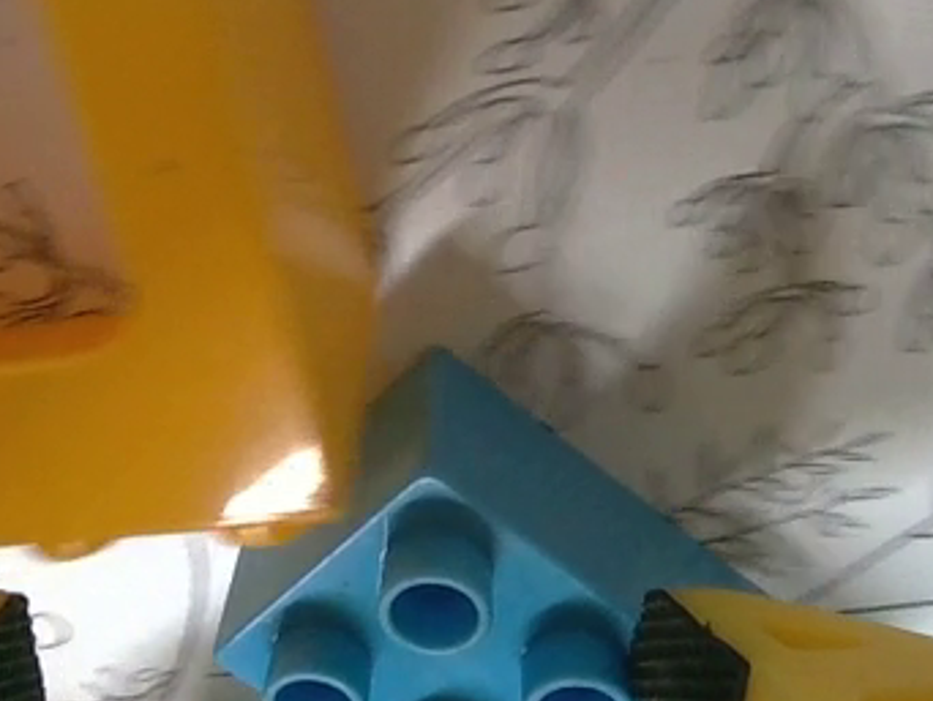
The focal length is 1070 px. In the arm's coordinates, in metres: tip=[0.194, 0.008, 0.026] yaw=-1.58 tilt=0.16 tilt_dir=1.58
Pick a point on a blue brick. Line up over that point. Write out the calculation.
Blue brick: at (446, 653)
Going straight down, the gripper lands at: (343, 634)
Gap right in the picture ≈ 0.009 m
Gap up in the picture ≈ 0.002 m
Picture right, in the arm's axes = (cos(yaw), sin(yaw)) = (cos(-1.58), sin(-1.58)) = (-0.009, -1.000)
Picture up, in the arm's axes = (-sin(yaw), cos(yaw)) = (1.000, -0.009)
Move = gap right × picture right + gap up × picture up = 0.009 × (-0.009, -1.000) + 0.002 × (1.000, -0.009) = (0.002, -0.009) m
New position = tip + move = (0.194, 0.008) + (0.002, -0.009) = (0.196, -0.001) m
Length of the move = √(0.002² + (-0.009)²) = 0.009 m
Lined up before the move (within 0.02 m)? 0.009 < 0.02, so yes
